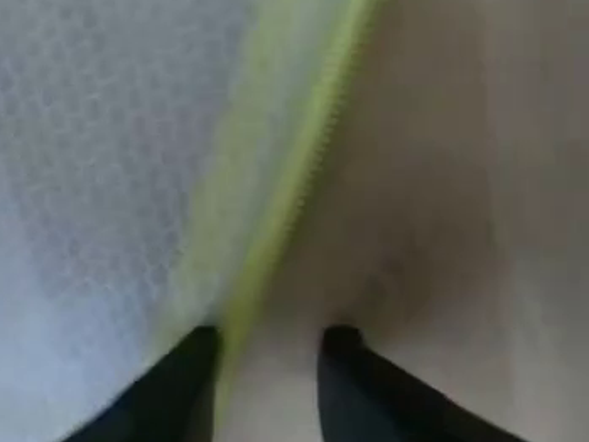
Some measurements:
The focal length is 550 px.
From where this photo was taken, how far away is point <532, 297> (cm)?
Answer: Somewhere near 8.8 cm.
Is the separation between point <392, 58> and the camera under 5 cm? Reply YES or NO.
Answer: NO.
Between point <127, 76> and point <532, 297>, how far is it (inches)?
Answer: roughly 2.7 in
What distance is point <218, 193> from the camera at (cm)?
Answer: I'd say 8.6 cm.
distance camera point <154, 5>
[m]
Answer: Roughly 0.076 m from the viewpoint.
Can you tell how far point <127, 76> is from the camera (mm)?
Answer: Looks like 79 mm.
